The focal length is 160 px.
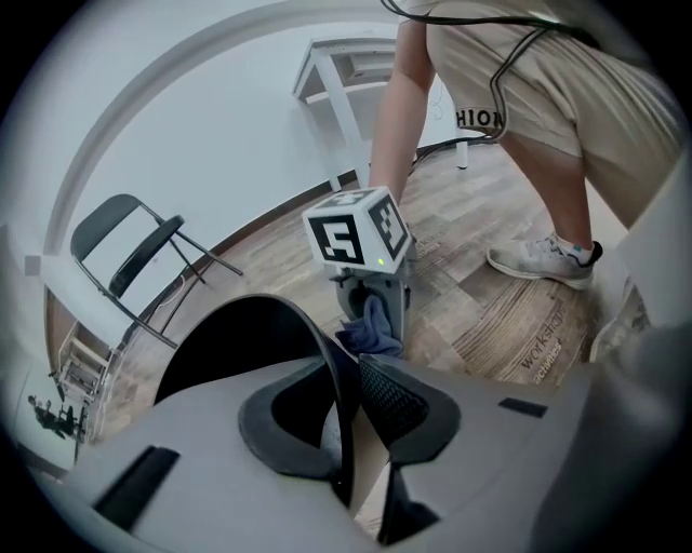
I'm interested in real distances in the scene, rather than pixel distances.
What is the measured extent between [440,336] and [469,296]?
0.390ft

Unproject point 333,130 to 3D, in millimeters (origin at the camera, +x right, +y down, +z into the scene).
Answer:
(-105, -1040, 929)

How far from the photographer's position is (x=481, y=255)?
1.207ft

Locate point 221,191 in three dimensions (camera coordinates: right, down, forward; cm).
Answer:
(-90.8, -60.2, 91.3)

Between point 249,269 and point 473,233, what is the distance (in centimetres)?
95.5

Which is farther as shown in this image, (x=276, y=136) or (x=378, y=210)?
(x=276, y=136)

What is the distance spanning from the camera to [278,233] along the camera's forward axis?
0.940 meters

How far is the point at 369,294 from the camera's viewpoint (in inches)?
8.43

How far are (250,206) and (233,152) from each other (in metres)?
0.406

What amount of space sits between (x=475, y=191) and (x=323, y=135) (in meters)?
1.027

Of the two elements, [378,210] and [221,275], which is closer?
[378,210]

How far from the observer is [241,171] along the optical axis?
895mm

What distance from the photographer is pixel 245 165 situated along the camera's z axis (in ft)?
2.905

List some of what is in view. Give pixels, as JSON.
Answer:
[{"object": "folding chair", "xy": [130, 250]}, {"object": "white table", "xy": [347, 65]}, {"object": "thin bin wall", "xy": [323, 355]}]

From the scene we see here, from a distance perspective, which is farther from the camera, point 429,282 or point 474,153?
point 474,153

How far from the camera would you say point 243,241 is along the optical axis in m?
1.120

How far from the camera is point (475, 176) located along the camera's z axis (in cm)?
69.3

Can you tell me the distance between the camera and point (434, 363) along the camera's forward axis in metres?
0.253
